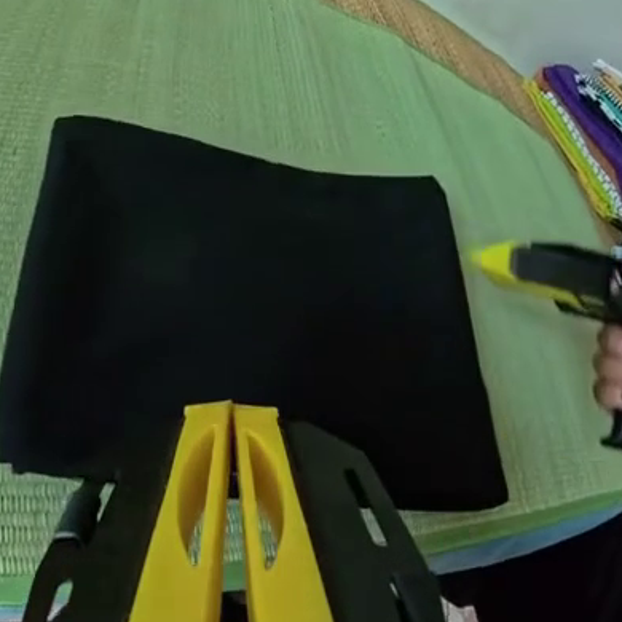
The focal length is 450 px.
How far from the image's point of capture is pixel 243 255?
0.33 metres

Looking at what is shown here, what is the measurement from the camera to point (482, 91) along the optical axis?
86.4 cm

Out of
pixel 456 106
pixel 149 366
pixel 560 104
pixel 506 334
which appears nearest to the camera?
pixel 149 366

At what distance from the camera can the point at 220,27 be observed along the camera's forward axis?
51.8 centimetres

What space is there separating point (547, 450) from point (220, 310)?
39.4 cm

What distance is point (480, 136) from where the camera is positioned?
28.90 inches

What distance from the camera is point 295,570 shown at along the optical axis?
71mm

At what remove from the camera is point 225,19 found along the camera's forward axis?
0.53 m

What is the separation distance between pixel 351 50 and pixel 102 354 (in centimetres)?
61.3

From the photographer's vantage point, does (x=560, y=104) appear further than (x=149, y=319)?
Yes

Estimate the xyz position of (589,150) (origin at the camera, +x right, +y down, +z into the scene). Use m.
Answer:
(0.677, -0.420, 0.997)

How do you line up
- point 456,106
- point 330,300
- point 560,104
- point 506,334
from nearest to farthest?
point 330,300 < point 506,334 < point 456,106 < point 560,104

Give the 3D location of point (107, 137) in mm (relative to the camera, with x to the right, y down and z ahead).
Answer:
(-140, -133, 304)

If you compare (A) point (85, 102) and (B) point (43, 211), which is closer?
(B) point (43, 211)

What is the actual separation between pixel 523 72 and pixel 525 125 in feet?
1.17

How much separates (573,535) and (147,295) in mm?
544

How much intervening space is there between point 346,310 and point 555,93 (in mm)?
1081

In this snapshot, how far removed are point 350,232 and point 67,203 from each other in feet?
0.77

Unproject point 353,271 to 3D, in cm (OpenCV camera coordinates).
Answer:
(3.5, -3.3, 38.3)

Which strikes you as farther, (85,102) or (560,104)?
(560,104)

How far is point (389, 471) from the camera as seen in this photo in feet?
1.01

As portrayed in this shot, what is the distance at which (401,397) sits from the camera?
1.145ft

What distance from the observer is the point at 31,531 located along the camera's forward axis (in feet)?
0.65
